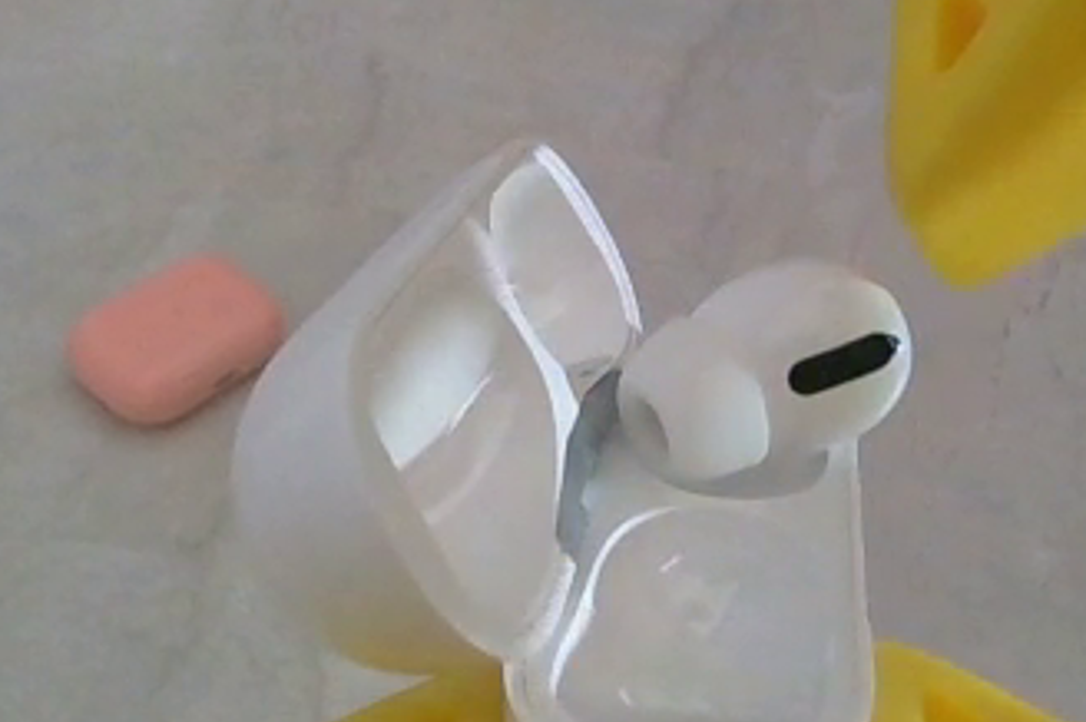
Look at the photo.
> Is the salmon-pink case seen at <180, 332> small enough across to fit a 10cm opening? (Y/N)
Y.
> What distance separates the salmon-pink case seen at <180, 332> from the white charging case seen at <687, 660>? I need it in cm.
34.2cm.
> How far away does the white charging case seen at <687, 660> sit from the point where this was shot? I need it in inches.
3.0in.
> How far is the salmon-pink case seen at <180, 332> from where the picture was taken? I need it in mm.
386mm.
